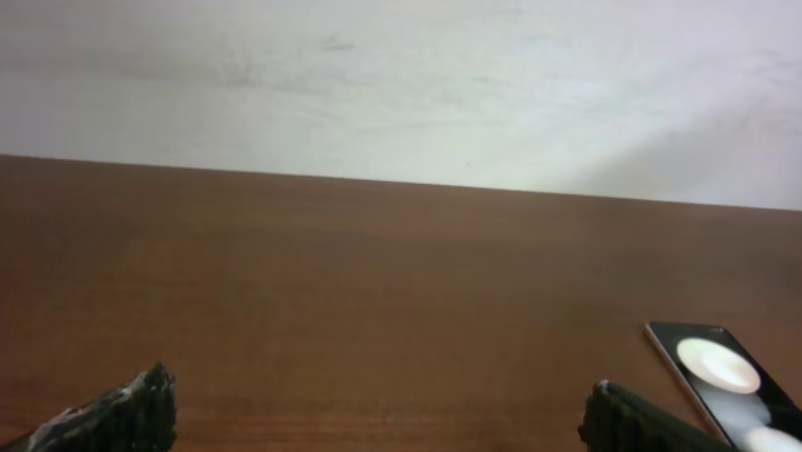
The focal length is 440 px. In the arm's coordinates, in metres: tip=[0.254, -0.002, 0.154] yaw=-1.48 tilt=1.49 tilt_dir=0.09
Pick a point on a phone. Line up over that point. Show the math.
Phone: pixel (755, 417)
Going straight down, the gripper lands: below the picture
Gap right in the picture ~ 0.270 m
Gap up in the picture ~ 0.139 m
Picture right, in the arm's axes = (cos(yaw), sin(yaw)) = (cos(-1.48), sin(-1.48)) = (0.091, -0.996)
Picture up, in the arm's axes = (-sin(yaw), cos(yaw)) = (0.996, 0.091)
Move = gap right * picture right + gap up * picture up = 0.270 * (0.091, -0.996) + 0.139 * (0.996, 0.091) = (0.163, -0.256) m
Target = tip + move = (0.254, -0.002) + (0.163, -0.256) = (0.417, -0.258) m
Length of the move = sqrt(0.163**2 + (-0.256)**2) = 0.303 m
Lined up already (within 0.02 m)? 0.303 >= 0.02, so no
